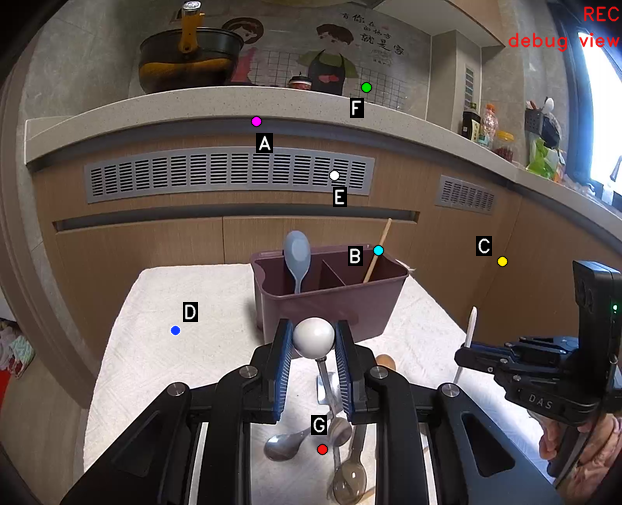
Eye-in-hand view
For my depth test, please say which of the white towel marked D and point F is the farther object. point F
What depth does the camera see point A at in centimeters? roughly 35.0 cm
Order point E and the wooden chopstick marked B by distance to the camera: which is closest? the wooden chopstick marked B
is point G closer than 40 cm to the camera yes
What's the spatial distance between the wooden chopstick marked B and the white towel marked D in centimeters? roughly 31.3 cm
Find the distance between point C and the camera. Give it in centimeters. roughly 64.2 cm
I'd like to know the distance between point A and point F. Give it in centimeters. roughly 78.7 cm
